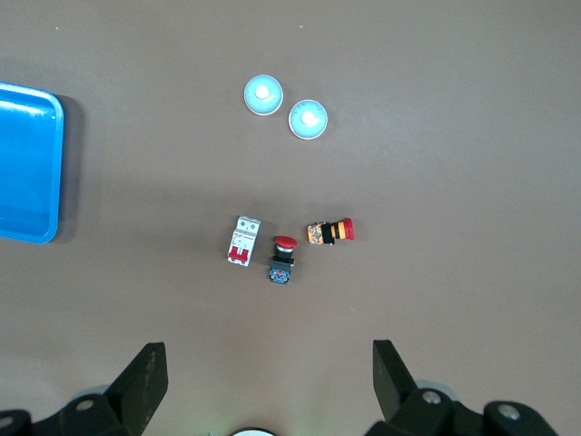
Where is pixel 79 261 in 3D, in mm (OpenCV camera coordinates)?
(-398, 78, 650)

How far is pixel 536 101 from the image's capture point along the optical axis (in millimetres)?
565

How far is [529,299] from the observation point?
627 millimetres

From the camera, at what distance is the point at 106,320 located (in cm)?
67.0

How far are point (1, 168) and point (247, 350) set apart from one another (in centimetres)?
55.4

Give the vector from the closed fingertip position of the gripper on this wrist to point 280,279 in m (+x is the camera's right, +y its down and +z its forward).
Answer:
(-0.011, 0.044, 0.448)

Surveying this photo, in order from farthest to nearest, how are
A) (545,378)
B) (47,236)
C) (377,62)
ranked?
(545,378)
(47,236)
(377,62)

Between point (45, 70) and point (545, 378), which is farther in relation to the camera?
point (545, 378)

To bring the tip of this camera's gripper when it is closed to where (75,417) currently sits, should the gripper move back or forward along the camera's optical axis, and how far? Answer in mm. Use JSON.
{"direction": "back", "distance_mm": 65}

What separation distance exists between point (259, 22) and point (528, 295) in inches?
26.14

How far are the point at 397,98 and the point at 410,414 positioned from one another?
55.9 cm

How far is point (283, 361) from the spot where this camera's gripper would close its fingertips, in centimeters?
54.8

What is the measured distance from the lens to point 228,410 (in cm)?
69.4

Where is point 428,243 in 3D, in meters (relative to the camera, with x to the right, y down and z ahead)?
(0.238, 0.043, 0.617)

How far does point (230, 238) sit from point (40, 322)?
1.370ft

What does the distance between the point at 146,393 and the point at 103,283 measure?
61.1 centimetres

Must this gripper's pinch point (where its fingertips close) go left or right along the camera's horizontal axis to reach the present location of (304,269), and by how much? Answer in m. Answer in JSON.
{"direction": "right", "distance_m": 0.032}

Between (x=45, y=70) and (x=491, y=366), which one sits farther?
(x=491, y=366)

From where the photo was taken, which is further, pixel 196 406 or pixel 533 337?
pixel 196 406

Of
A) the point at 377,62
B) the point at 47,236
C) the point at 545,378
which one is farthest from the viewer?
the point at 545,378

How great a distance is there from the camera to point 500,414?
9.5 cm

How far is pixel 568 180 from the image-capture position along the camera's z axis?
58.6cm

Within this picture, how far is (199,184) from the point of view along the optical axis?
615 mm

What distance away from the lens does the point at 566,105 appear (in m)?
0.565

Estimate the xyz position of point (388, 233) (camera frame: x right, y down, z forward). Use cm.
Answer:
(16.9, 2.5, 61.6)

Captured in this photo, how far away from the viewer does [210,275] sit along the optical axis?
644 mm
